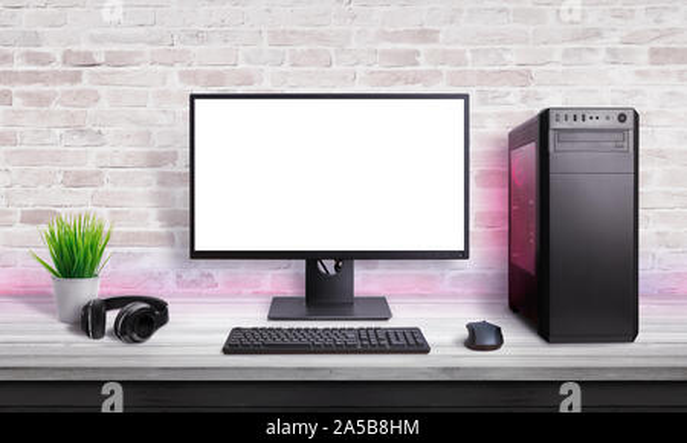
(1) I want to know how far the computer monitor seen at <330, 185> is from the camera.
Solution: ~6.0 feet
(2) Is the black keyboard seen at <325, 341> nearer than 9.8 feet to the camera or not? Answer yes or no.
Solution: Yes
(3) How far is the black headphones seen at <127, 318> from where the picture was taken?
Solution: ~5.1 feet
